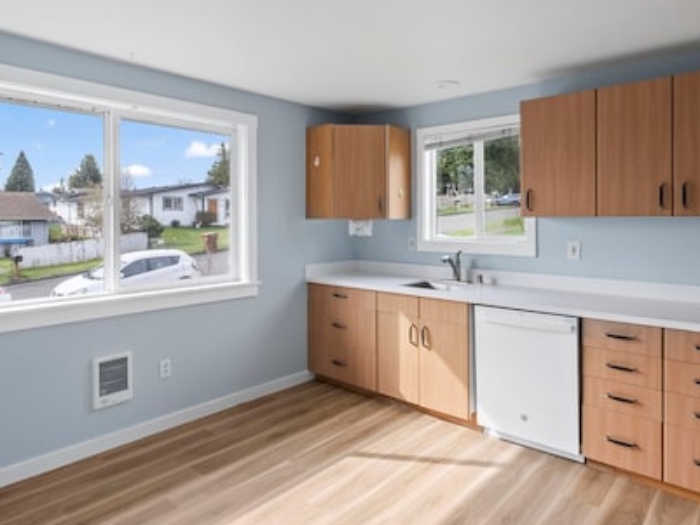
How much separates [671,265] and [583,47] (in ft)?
4.50

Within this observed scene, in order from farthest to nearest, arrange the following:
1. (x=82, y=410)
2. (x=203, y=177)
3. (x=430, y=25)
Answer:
(x=203, y=177) → (x=82, y=410) → (x=430, y=25)

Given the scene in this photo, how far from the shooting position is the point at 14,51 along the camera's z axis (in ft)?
8.62

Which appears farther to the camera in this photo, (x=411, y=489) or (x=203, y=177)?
(x=203, y=177)

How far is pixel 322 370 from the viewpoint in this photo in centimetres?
426

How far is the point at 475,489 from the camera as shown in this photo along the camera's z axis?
105 inches

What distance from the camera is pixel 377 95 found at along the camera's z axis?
385cm

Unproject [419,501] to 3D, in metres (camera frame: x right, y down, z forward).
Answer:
(0.35, 1.18, 2.57)

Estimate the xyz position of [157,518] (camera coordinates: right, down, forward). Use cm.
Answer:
(-89, 119, 246)

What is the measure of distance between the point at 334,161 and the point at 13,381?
2515mm

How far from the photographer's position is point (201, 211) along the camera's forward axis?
12.1 ft

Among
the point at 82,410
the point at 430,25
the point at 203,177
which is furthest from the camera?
the point at 203,177

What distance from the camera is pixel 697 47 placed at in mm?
2721

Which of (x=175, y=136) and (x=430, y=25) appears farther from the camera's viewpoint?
(x=175, y=136)

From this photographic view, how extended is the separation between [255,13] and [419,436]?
8.59 ft

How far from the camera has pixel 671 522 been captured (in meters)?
2.35

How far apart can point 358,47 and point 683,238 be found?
217 centimetres

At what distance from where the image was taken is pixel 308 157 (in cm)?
419

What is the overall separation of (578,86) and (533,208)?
0.87 m

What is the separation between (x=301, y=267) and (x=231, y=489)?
1935 millimetres

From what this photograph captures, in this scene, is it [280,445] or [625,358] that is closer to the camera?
[625,358]

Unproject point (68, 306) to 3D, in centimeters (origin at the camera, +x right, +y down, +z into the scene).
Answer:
(-157, 24, 291)

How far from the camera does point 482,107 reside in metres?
3.77
